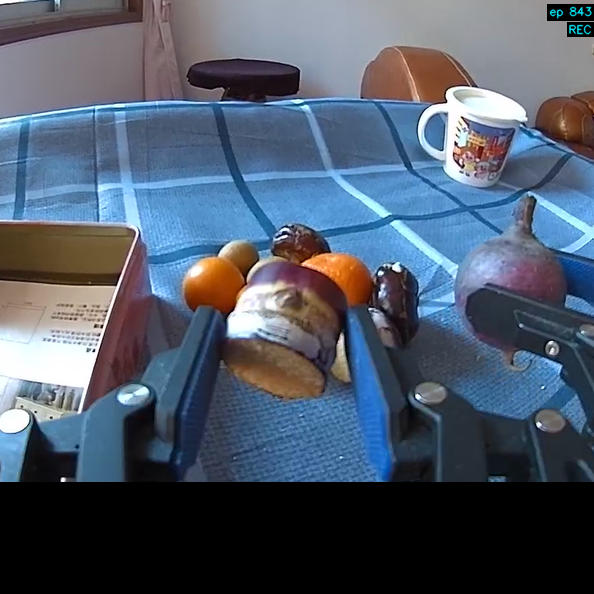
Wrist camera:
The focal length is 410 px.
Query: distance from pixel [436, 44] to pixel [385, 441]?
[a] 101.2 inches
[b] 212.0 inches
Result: a
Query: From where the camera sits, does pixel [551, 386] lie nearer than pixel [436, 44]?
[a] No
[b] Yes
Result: b
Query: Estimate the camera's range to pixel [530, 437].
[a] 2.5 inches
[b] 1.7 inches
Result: a
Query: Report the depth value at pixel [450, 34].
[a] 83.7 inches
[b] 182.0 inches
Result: a
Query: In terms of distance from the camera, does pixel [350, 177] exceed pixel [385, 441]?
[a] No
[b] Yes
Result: b
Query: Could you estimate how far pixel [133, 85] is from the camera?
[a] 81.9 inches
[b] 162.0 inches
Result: a
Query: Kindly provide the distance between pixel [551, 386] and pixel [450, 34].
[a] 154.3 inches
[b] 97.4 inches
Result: b
